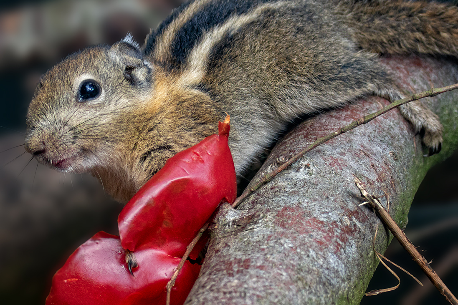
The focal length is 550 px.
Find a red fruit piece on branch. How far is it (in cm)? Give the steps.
Location: (180, 196)
Opposite edges: (129, 248), (228, 117)
Apparent size = sqrt((228 - 129)^2 + (248 - 117)^2) = 164 px
Real size ≈ 4.5 cm
Depth = focal length * real size / apparent size = 550 * 4.5 / 164 = 15.1 cm
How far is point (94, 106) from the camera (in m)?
0.200
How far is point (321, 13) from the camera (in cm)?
22.3
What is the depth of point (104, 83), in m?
0.205
